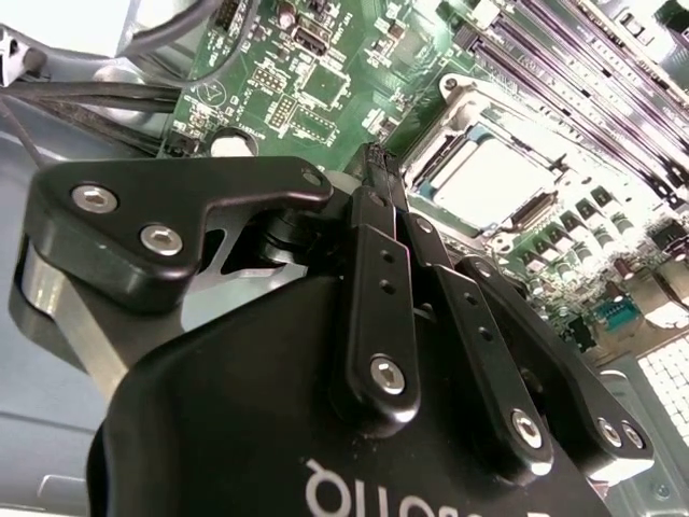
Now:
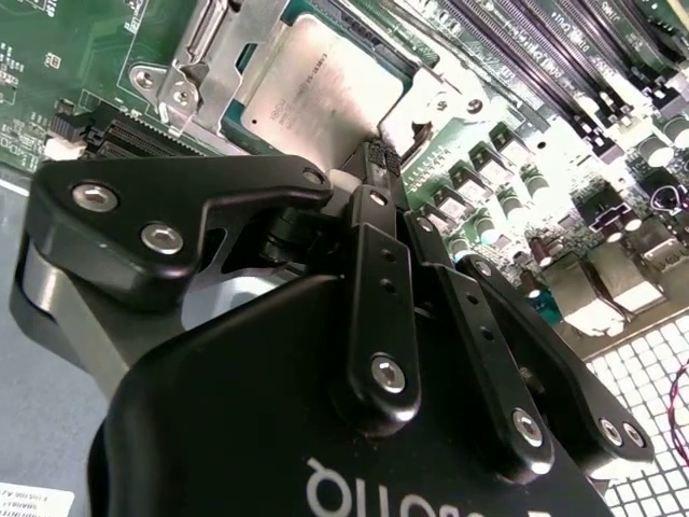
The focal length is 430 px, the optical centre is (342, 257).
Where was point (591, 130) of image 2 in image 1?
[667, 193]
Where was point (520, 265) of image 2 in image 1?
[606, 278]
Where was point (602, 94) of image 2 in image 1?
[673, 168]
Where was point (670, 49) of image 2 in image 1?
out of view
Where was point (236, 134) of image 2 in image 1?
[427, 206]
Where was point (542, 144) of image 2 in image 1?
[628, 199]
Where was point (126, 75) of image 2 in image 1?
hidden
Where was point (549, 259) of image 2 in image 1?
[631, 274]
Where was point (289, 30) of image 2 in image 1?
[479, 148]
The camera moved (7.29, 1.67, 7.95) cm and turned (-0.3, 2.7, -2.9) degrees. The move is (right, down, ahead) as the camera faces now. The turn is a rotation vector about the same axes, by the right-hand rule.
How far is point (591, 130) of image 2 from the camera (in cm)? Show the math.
Match in image 1: (667, 193)
Lens distortion: small
Without the rotation = (667, 193) rotated by (0.3, -2.7, 2.9) degrees = (639, 208)
Parallax in y = 208 - 130 = 78 px
Pixels from centre = 208 - 257 = -49 px
Depth = (focal length * move down - pixels from centre * move ahead) / parallax = (430 * 1.67 - (-49) * 7.95) / 78 = (718.1 - (-389.55)) / 78 = 1107.65 / 78 = 14.2 cm
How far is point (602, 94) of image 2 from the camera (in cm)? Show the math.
Match in image 1: (673, 168)
Lens distortion: small
Without the rotation = (673, 168) rotated by (0.3, -2.7, 2.9) degrees = (646, 185)
Parallax in y = 185 - 94 = 91 px
Pixels from centre = 185 - 257 = -72 px
Depth = (focal length * move down - pixels from centre * move ahead) / parallax = (430 * 1.67 - (-72) * 7.95) / 91 = (718.1 - (-572.4)) / 91 = 1290.5 / 91 = 14.2 cm
